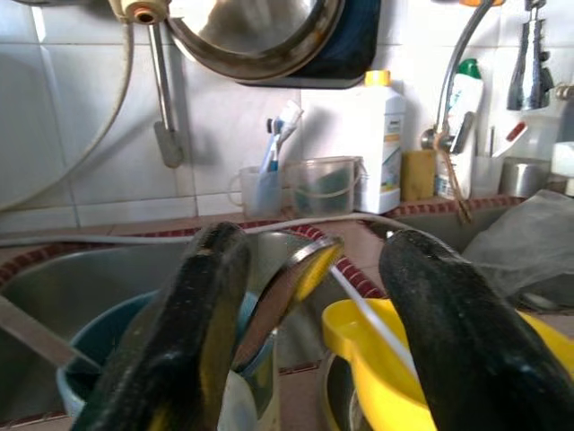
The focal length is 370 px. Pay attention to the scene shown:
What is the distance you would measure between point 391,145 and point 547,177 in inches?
14.22

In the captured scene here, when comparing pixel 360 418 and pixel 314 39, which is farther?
pixel 314 39

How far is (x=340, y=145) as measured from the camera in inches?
25.75

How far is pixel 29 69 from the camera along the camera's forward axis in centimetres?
51.5

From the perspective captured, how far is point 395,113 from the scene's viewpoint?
57.2 cm

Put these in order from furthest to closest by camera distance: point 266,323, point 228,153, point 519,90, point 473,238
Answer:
point 473,238 → point 228,153 → point 519,90 → point 266,323

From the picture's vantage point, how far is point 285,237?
564 millimetres

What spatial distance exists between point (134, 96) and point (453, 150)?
0.538 meters

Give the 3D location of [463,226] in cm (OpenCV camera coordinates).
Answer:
(32.5, 2.5, 66.7)

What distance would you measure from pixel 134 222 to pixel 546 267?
0.666m

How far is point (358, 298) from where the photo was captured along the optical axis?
0.233m

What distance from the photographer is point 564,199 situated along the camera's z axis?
58.2 cm

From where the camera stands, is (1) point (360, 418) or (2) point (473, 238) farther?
(2) point (473, 238)

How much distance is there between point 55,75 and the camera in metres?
0.524

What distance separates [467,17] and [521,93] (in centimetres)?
24.4

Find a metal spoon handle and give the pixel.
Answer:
(287, 283)

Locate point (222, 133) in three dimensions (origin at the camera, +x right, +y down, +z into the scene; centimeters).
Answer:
(-11.1, -13.4, 60.3)

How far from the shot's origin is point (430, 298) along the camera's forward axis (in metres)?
0.074
